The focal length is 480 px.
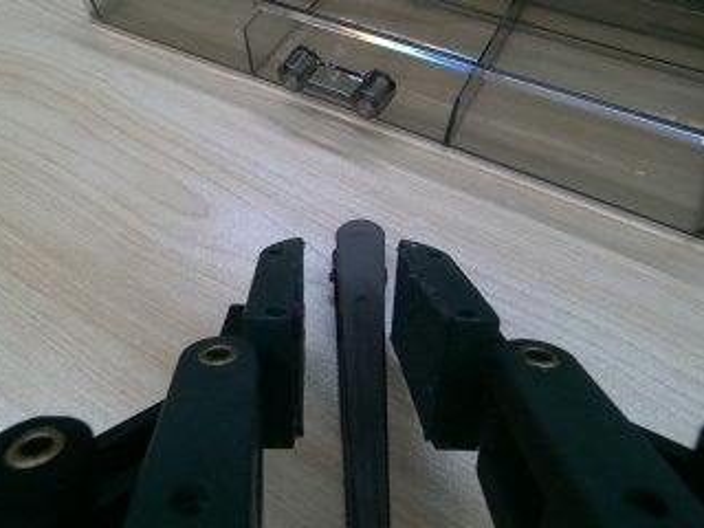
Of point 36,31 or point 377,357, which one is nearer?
point 377,357

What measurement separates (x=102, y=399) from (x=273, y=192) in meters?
0.07

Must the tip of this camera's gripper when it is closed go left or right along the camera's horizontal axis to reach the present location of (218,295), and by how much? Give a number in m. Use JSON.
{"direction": "left", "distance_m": 0.034}

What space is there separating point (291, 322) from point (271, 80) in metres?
0.12

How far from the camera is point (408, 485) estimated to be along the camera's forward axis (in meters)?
0.10

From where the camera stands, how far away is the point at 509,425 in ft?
0.21

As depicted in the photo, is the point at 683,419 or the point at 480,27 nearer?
the point at 683,419

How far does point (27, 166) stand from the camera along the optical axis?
14.3 centimetres

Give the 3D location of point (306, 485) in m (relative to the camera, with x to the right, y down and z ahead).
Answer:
(-0.010, 0.047, 0.101)

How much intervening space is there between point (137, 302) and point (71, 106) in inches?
3.34

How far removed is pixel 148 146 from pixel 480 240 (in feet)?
0.35

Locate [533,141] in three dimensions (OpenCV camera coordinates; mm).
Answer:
(49, -34, 136)

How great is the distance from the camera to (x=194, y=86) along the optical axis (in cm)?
16.3

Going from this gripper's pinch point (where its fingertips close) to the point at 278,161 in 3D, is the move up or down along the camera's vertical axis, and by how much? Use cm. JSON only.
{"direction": "up", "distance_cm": 3.8}

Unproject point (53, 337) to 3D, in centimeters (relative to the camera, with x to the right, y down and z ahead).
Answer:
(-7.6, 1.9, 11.5)

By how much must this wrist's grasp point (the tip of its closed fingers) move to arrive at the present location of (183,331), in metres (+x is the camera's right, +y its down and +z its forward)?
(-0.042, 0.010, 0.004)

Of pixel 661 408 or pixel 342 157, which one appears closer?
pixel 661 408

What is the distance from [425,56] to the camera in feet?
0.41

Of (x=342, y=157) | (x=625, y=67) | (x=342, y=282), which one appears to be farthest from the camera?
(x=625, y=67)

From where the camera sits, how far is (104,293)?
12.2 cm

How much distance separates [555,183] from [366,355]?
0.08 metres

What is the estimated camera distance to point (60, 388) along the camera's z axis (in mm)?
108

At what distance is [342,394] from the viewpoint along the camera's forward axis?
0.11m

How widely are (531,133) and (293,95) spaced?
7.7cm

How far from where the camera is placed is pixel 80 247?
0.422 feet

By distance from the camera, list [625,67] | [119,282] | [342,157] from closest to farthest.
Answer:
[119,282]
[342,157]
[625,67]

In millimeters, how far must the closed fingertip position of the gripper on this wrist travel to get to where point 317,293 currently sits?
13
